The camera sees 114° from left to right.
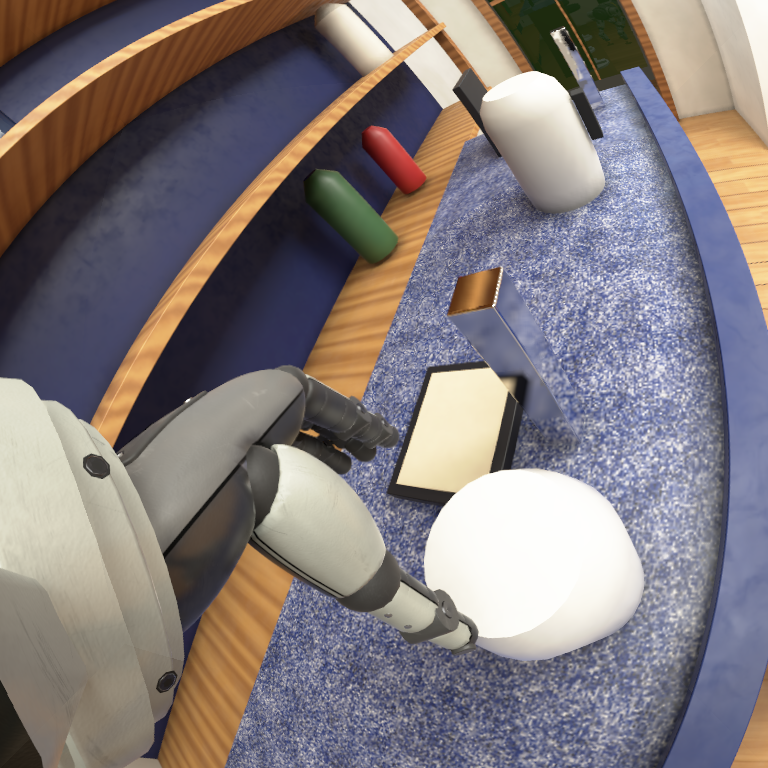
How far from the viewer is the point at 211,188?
29.92 inches

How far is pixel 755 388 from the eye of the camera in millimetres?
234

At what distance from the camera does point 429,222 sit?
0.927 m

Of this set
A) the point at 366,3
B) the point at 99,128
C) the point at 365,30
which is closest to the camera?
the point at 99,128

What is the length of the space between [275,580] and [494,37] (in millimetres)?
3047

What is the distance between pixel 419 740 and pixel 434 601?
381 mm

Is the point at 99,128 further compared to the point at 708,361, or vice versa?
the point at 99,128

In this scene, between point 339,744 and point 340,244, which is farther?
point 340,244

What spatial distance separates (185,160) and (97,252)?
12.11 inches

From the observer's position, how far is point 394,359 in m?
0.677

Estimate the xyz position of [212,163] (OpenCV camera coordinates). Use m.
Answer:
(-0.413, -0.532, 0.757)

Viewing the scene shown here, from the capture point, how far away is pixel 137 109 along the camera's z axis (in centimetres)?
57.2

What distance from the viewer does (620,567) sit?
0.473 feet

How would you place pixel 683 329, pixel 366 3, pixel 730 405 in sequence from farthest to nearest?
pixel 366 3 > pixel 683 329 > pixel 730 405

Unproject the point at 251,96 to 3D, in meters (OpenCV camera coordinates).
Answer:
(-0.372, -0.806, 0.822)

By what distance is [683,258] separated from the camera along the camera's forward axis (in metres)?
0.384

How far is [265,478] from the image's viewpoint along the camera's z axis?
73mm

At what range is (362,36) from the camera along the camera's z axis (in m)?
0.907

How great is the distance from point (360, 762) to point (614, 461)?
463 millimetres

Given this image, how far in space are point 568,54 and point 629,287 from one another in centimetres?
66.9

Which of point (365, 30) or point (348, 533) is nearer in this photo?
point (348, 533)

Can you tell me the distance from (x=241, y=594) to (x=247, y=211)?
2.275ft

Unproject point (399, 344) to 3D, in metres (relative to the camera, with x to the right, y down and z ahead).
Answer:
(0.028, -0.071, 0.691)
